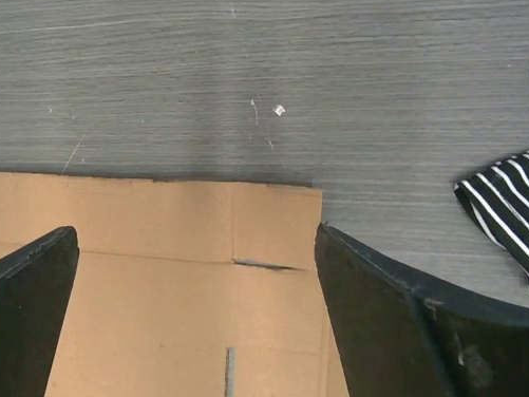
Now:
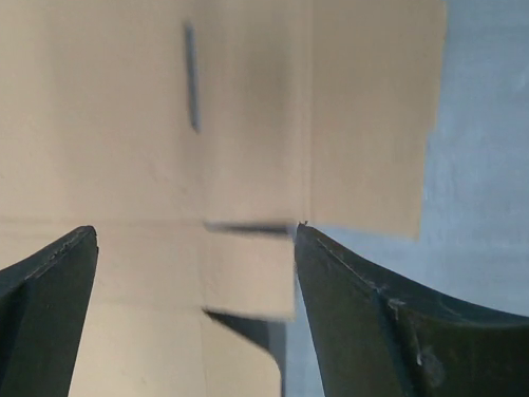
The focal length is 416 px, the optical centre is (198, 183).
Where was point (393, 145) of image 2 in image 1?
out of view
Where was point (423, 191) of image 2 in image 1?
out of view
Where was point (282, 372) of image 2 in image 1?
out of view
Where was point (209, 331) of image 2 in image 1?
out of view
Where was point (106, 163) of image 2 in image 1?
out of view
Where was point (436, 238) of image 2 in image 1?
out of view
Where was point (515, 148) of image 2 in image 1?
out of view
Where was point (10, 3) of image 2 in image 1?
[94, 316]
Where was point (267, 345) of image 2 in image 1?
out of view
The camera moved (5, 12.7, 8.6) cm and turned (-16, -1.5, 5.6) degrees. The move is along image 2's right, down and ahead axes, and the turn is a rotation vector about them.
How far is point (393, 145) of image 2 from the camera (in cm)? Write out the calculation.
In image 1: out of view, so can't triangulate
Depth ≈ 22.6 cm
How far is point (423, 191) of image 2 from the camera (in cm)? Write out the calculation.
In image 1: out of view, so can't triangulate
Depth ≈ 22.9 cm
